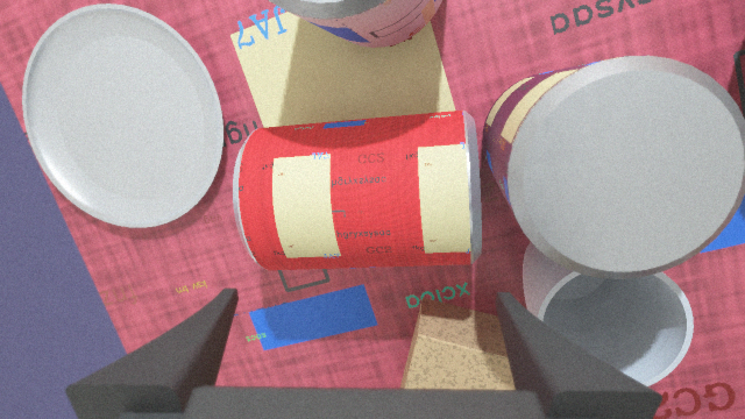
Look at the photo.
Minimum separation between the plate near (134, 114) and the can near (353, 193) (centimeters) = 3
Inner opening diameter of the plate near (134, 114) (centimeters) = 13
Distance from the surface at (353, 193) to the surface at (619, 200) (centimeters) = 10
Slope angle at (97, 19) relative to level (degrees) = 31
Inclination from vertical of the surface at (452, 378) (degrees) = 90
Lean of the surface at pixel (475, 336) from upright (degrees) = 0
